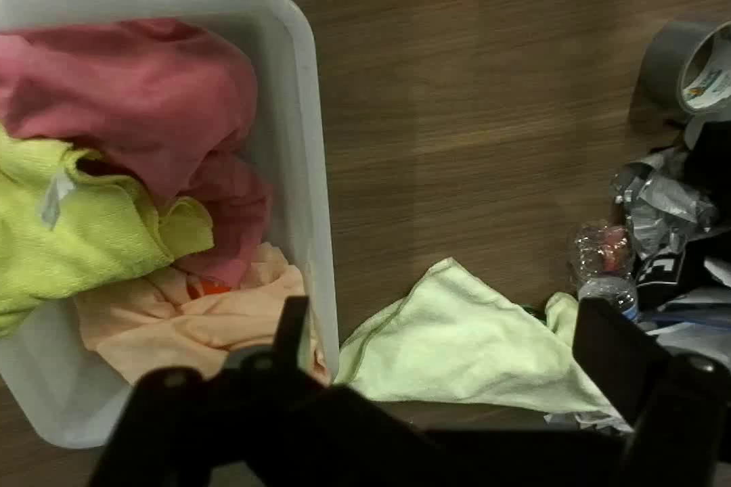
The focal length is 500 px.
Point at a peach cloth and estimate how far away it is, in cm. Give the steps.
Location: (200, 325)
Edges: (86, 347), (304, 293)
Apparent size = √((304 − 86)² + (347 − 293)²) = 225 px
Physical size ≈ 20.6 cm
Distance from the camera = focal length × physical size / apparent size = 500 × 20.6 / 225 = 45.8 cm
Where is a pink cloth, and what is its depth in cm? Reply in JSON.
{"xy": [132, 95], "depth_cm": 30.3}
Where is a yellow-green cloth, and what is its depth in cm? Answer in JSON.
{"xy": [17, 216], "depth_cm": 34.3}
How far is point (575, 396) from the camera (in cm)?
65.8
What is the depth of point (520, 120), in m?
0.502
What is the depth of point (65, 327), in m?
0.473
